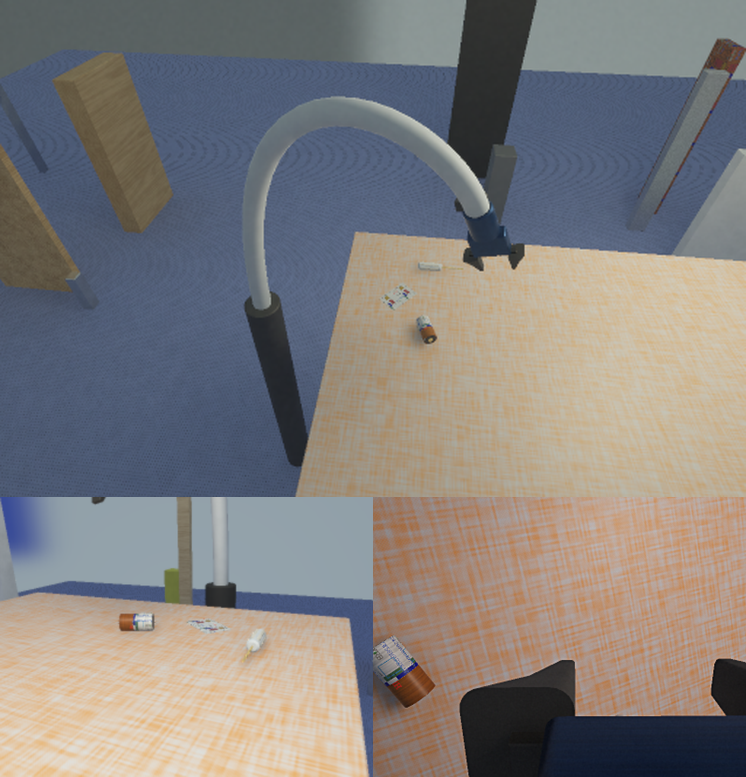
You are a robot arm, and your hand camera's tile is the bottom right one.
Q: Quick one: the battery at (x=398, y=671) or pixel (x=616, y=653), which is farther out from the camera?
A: pixel (x=616, y=653)
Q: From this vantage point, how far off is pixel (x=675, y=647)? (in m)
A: 0.416 m
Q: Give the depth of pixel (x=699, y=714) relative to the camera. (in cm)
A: 44.2 cm
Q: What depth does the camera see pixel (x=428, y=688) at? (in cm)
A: 29.3 cm
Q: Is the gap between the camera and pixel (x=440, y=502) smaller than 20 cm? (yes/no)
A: no
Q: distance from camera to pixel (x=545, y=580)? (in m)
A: 0.348 m
